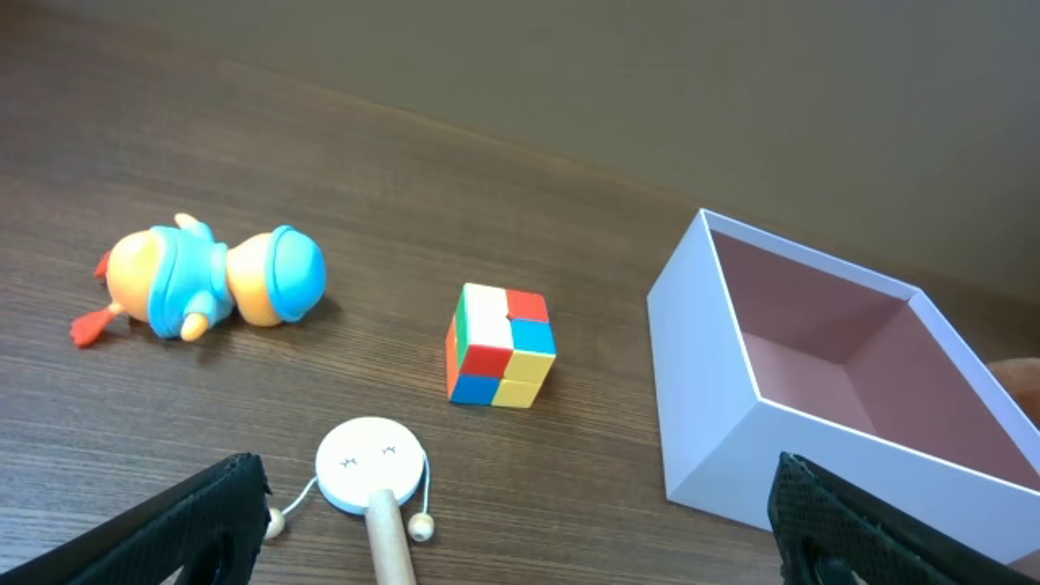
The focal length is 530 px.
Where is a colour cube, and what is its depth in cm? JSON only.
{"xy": [499, 346], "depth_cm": 28.0}
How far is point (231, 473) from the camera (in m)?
0.085
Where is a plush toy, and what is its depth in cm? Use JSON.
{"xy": [182, 278], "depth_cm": 26.6}
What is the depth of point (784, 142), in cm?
61.3
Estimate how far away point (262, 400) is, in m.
0.269
